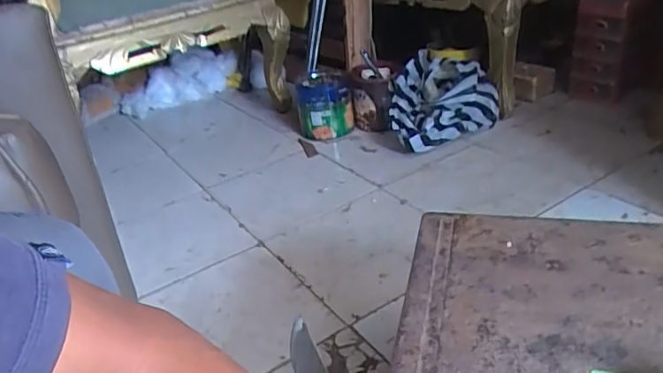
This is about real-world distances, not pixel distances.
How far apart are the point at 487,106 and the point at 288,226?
0.613 meters

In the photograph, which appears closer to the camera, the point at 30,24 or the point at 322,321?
the point at 30,24

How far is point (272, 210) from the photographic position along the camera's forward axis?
111.1cm

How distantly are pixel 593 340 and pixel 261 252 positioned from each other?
650 mm

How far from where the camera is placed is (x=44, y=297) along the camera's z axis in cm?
25.7

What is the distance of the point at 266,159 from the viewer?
1.318 m

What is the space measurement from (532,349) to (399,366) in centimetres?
11.1

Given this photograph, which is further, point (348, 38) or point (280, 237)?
point (348, 38)

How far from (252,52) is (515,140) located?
800 mm

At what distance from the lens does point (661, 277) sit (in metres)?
0.481

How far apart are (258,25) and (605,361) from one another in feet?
3.885

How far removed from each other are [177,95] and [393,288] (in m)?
1.163

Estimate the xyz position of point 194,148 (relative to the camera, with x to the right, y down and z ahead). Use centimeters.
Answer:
(-37.2, -10.4, 142.0)

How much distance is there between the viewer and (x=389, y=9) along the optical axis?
1.455m

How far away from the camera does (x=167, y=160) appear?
54.94 inches

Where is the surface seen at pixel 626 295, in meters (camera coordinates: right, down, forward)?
(0.265, 0.098, 0.471)

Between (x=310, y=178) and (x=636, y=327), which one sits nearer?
(x=636, y=327)

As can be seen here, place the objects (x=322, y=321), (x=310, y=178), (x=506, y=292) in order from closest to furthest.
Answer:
(x=506, y=292), (x=322, y=321), (x=310, y=178)

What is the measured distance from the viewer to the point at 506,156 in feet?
3.986

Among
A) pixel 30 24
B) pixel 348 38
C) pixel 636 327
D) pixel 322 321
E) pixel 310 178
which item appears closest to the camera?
pixel 636 327

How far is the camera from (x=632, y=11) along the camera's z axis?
131.9 cm

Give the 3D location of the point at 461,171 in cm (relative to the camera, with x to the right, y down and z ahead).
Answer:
(29.0, -3.3, 117.2)

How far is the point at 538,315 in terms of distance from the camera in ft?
1.521
